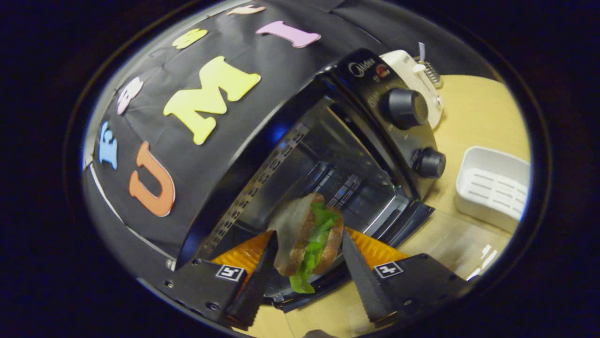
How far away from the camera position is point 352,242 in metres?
0.099

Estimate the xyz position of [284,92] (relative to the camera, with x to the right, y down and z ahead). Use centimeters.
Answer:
(-6.1, -32.6, 46.9)

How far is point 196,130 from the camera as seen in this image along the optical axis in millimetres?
441

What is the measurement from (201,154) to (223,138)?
0.113 metres

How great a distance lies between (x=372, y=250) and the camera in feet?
0.279

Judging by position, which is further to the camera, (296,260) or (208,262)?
(296,260)

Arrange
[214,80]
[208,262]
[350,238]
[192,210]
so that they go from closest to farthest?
[208,262]
[350,238]
[214,80]
[192,210]

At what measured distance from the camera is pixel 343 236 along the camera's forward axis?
11.6 centimetres

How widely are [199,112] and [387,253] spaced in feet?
2.140

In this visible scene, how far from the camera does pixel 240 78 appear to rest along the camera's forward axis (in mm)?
422

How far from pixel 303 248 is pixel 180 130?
2.024 ft

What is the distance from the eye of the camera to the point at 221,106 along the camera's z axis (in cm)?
44.2

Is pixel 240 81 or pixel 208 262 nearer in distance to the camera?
pixel 208 262

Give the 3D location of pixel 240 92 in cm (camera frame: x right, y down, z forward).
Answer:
(-22.4, -33.0, 44.2)

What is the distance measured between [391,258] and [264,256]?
88mm

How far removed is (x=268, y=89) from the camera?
1.495ft

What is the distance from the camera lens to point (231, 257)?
79mm
